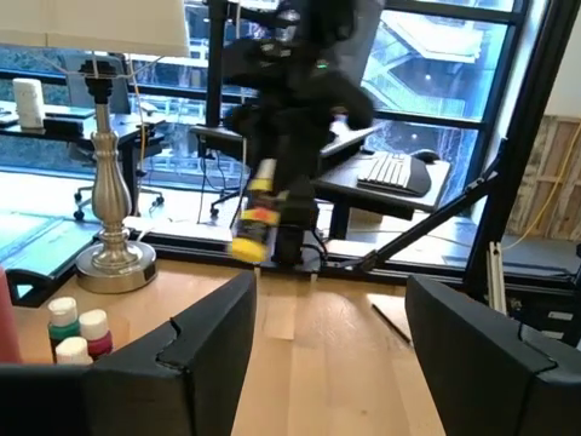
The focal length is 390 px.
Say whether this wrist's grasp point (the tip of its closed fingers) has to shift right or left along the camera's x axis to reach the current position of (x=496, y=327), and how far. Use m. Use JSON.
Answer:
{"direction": "right", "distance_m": 0.027}

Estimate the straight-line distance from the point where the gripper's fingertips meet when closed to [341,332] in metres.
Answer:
0.520

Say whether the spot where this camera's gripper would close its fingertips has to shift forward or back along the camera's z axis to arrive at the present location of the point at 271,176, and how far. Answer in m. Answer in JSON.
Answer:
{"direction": "forward", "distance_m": 0.256}

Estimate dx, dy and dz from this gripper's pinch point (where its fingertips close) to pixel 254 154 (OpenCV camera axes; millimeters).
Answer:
(-47, -84, 285)

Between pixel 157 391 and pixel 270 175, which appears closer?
pixel 157 391

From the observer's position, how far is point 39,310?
0.574 metres

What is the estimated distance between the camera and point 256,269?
2.439 feet

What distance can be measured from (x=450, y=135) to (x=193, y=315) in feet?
12.746

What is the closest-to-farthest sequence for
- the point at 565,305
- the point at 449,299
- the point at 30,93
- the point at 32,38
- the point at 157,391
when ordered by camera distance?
the point at 157,391 → the point at 449,299 → the point at 32,38 → the point at 565,305 → the point at 30,93

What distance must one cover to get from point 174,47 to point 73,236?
2.431 metres

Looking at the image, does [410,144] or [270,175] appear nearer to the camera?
[270,175]

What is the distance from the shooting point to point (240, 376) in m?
0.089

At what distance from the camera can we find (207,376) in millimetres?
66

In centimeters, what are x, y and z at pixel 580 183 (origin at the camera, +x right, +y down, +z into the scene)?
(244.4, -29.1, 325.3)

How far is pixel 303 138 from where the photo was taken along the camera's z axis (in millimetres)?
366

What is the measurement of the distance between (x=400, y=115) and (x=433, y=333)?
146.11 inches

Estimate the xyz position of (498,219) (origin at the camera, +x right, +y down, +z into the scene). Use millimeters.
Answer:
(369, 3, 690)

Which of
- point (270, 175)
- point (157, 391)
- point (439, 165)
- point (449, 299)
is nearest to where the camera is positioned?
point (157, 391)

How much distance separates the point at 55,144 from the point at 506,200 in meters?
3.731

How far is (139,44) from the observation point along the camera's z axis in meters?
0.479

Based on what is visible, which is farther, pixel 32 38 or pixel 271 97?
pixel 32 38

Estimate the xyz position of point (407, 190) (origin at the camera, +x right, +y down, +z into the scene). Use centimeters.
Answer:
(32.2, -7.5, 107.7)

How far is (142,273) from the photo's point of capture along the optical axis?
65.1cm

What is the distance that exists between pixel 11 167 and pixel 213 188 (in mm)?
1828

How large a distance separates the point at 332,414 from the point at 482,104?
144.22 inches

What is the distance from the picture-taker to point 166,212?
9.884 ft

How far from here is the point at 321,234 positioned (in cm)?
82.0
